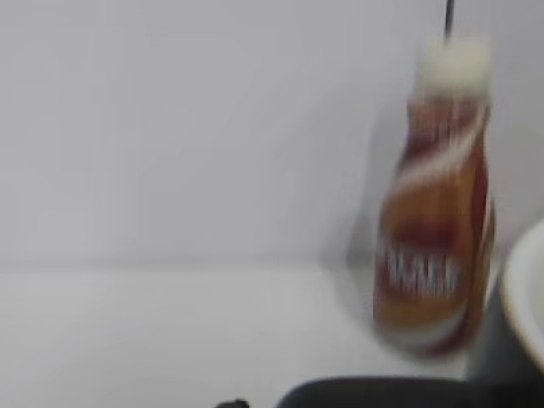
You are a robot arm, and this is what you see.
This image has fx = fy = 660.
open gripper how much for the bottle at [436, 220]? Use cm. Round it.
5 cm
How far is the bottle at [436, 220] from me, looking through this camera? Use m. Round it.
0.31 m
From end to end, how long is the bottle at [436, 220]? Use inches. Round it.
6 in
